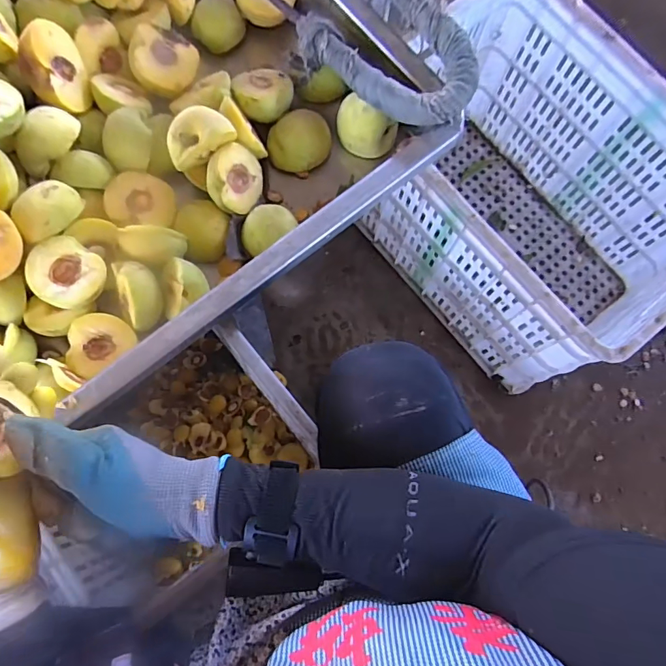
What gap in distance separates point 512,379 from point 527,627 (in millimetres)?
658

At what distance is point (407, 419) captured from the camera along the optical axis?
0.33 meters

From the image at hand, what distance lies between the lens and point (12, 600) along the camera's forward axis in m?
0.24

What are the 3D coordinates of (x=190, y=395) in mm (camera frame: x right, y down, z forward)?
(-250, 115, 755)

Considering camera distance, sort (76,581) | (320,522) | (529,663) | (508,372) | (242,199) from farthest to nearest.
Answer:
(508,372) → (76,581) → (242,199) → (320,522) → (529,663)

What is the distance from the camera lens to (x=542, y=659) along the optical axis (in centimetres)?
19.1

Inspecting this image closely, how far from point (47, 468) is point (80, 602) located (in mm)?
337

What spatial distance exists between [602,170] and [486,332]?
13.91 inches

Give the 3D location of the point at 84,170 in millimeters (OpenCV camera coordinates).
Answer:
(-222, -139, 412)

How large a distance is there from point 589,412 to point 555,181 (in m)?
0.46

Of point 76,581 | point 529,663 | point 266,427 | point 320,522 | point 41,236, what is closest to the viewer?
point 529,663

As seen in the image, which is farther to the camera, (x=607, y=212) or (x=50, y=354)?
(x=607, y=212)

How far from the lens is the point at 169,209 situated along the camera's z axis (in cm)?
42.9

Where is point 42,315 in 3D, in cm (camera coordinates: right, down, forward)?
(-25.3, -1.1, 38.1)

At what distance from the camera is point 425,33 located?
44.9cm

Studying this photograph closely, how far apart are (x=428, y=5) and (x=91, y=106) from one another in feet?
1.05

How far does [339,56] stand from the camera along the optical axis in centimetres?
45.0

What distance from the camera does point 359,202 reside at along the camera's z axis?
16.19 inches

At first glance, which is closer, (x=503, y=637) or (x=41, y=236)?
(x=503, y=637)

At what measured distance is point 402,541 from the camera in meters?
0.27

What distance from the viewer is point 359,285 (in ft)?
2.95

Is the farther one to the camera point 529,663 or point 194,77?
point 194,77

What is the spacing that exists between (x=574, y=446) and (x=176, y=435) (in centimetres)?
73.9
